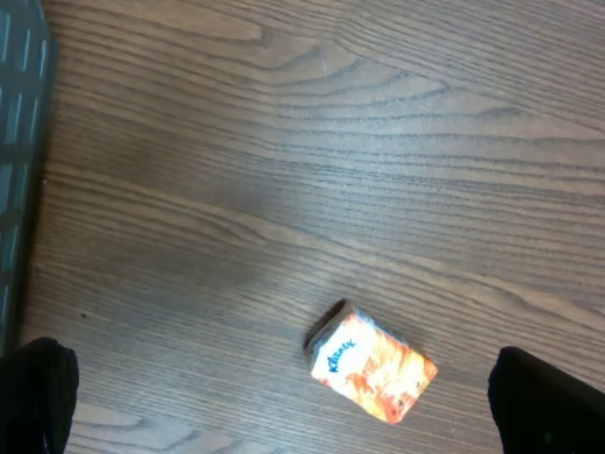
Based on this wrist cam shot, is the orange box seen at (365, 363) left of where the TCP is now?
no
How far in front of the end effector tip, along its axis, is the orange box? Round it.
approximately 15 centimetres
